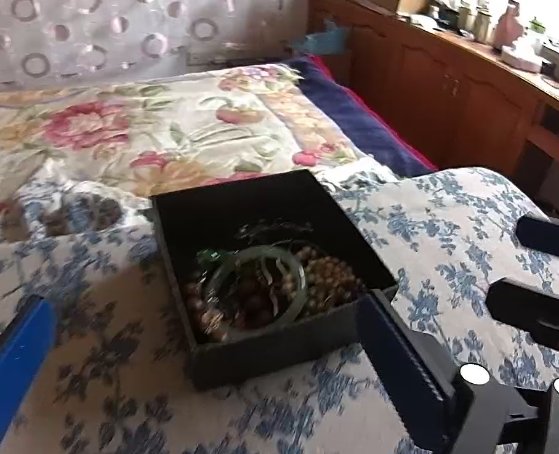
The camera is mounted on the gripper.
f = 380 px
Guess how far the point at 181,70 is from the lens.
About 1.964 metres from the camera.
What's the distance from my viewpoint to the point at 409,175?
It's about 0.945 metres away.
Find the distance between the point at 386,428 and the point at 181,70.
Just about 2.114 metres.
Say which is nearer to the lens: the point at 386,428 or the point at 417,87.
Going with the point at 386,428.
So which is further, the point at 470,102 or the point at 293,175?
The more distant is the point at 470,102.
